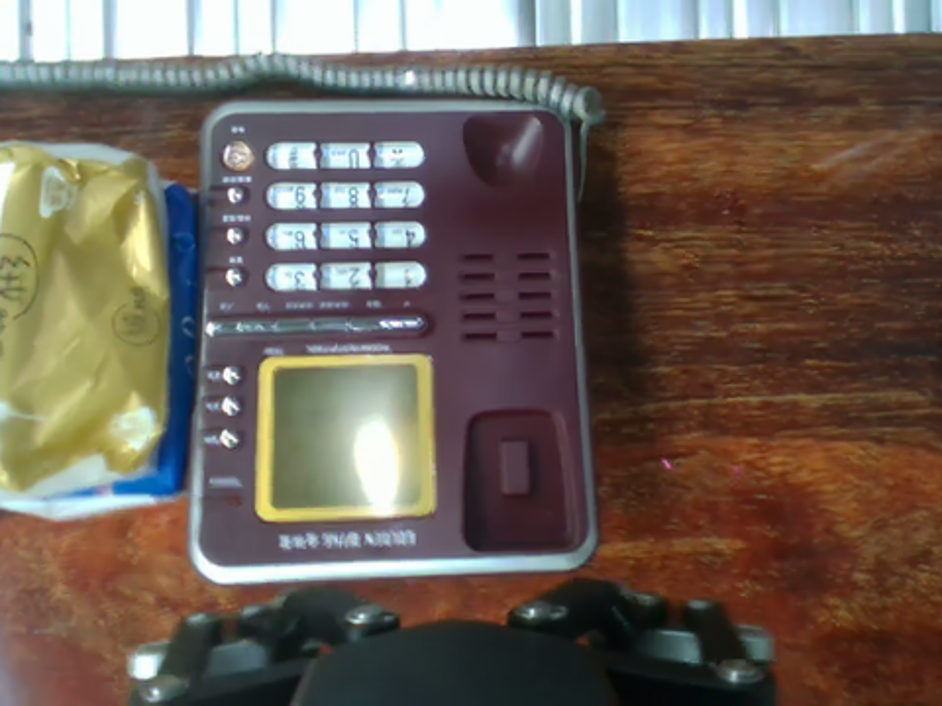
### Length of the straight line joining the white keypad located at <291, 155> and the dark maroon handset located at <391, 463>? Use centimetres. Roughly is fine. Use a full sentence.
The white keypad located at <291, 155> and the dark maroon handset located at <391, 463> sit about 14 centimetres from each other.

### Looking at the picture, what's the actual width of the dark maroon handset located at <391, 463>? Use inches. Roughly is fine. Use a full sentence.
For the dark maroon handset located at <391, 463>, the width is 6 inches.

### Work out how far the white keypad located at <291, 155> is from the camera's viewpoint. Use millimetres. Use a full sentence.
The estimated depth of the white keypad located at <291, 155> from the camera is 387 millimetres.

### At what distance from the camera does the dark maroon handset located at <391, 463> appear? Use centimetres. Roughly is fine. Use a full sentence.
The depth of the dark maroon handset located at <391, 463> is 36 centimetres.

